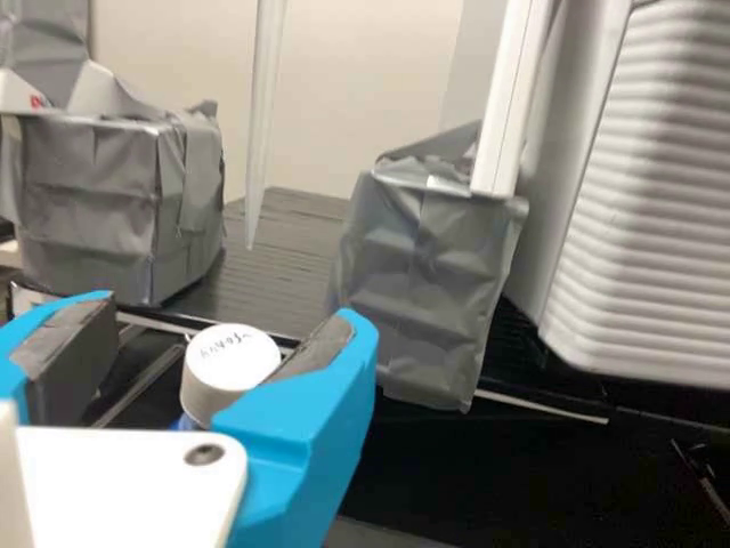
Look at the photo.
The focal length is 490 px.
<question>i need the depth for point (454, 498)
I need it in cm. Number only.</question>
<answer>43.1</answer>
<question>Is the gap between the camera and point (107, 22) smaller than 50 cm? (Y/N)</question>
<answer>N</answer>
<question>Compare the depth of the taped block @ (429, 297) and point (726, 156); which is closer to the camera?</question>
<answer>point (726, 156)</answer>
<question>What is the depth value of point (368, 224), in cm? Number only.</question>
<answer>25.4</answer>
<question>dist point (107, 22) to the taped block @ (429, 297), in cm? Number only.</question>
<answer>88.9</answer>
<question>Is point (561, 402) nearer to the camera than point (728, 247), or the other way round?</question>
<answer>point (728, 247)</answer>
